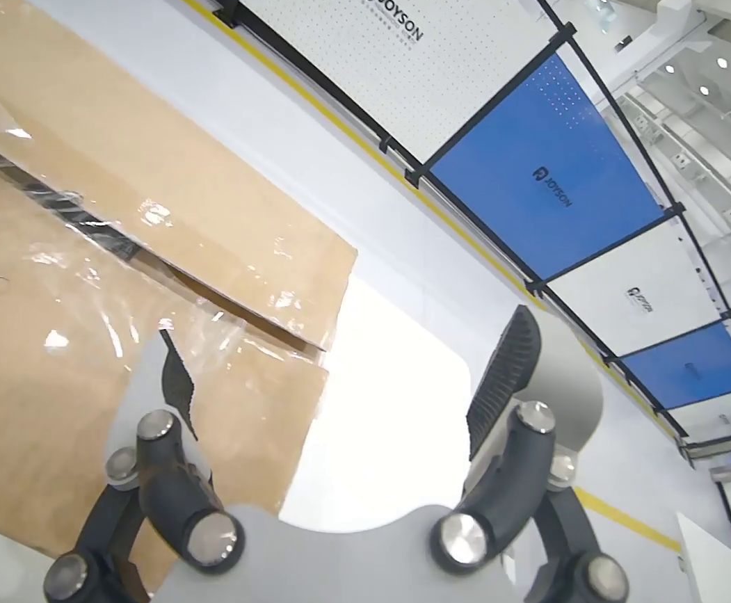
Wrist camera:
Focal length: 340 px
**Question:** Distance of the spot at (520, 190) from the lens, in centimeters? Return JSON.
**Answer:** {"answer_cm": 249.1}

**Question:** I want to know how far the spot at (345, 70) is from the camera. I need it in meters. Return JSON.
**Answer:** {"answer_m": 2.043}

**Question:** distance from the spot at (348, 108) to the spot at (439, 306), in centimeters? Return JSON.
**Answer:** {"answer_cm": 145.0}

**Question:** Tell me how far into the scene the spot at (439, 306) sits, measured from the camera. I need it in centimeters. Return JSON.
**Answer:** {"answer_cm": 186.0}

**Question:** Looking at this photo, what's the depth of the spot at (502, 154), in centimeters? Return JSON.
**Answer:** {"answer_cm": 231.4}

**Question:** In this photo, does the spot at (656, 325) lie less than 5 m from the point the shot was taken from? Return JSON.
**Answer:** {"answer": true}

